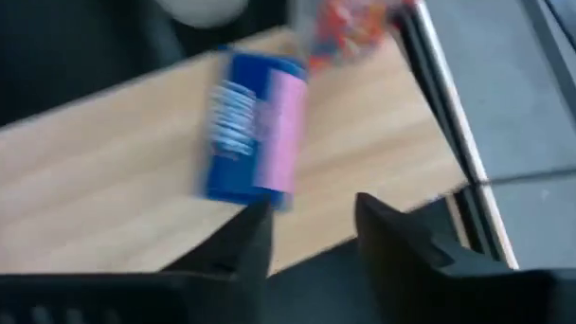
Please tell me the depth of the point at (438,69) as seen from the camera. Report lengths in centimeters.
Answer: 31.3 centimeters.
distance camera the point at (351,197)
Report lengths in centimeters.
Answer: 26.0 centimeters.
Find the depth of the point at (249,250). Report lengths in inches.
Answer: 2.7 inches.
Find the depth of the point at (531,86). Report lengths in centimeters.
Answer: 122.3 centimeters.
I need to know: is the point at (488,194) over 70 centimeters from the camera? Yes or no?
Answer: No.
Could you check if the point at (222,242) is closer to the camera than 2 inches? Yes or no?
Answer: No.
